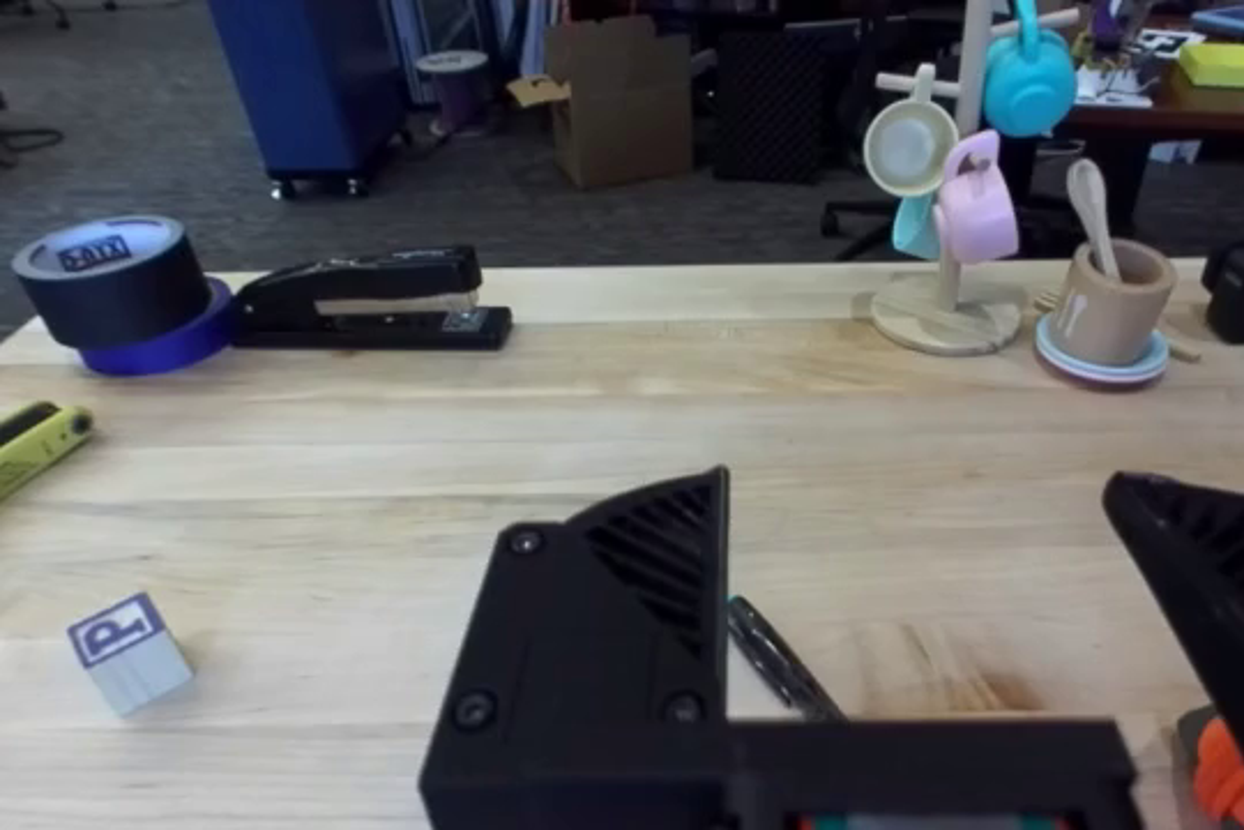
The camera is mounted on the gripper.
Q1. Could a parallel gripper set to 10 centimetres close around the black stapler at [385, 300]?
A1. Yes.

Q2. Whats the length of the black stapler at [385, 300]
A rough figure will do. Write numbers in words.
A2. Sixteen centimetres.

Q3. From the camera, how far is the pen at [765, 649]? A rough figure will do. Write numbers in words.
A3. Thirty-five centimetres.

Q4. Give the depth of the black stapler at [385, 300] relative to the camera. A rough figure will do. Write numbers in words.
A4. Fifty-five centimetres.

